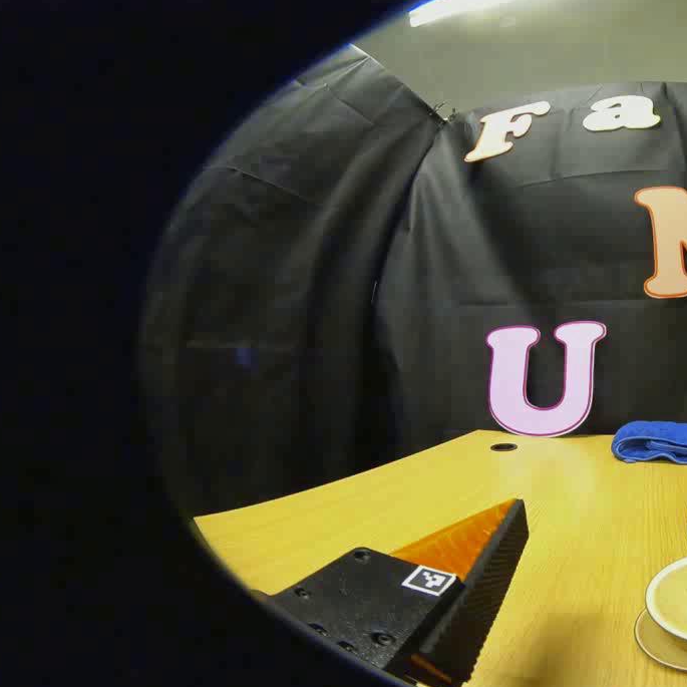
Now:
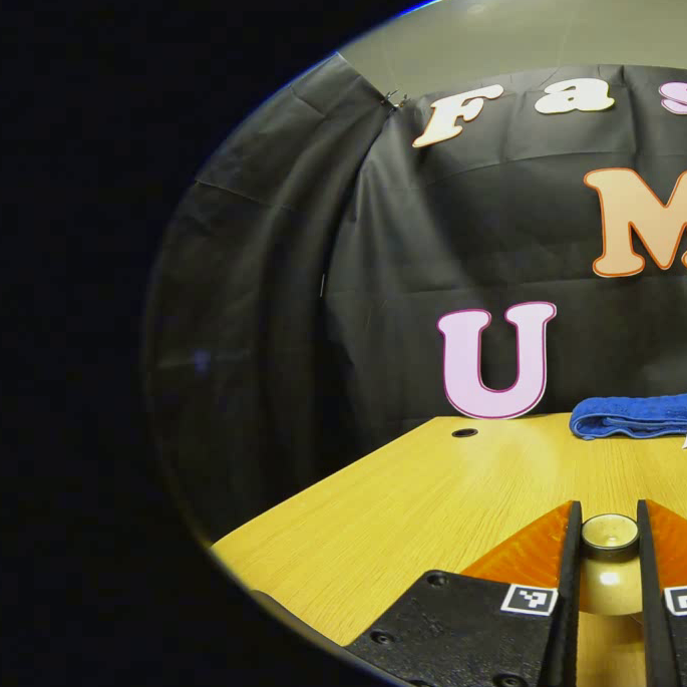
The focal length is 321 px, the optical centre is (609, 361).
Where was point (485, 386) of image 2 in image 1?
[530, 403]
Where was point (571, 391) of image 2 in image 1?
[617, 415]
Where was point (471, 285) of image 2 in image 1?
[522, 301]
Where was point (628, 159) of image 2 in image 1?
[678, 178]
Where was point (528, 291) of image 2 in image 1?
[578, 310]
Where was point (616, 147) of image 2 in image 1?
[665, 165]
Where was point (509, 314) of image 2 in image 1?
[559, 332]
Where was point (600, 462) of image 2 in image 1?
[639, 485]
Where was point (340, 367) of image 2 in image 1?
[383, 373]
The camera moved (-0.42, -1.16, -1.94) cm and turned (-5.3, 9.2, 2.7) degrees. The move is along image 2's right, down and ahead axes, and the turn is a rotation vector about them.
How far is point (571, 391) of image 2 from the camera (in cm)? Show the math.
In image 1: (617, 415)
Lens distortion: too large to triangulate
Depth ≈ 75.7 cm
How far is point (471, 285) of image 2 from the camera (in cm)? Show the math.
In image 1: (522, 301)
Lens distortion: too large to triangulate
Depth ≈ 74.3 cm
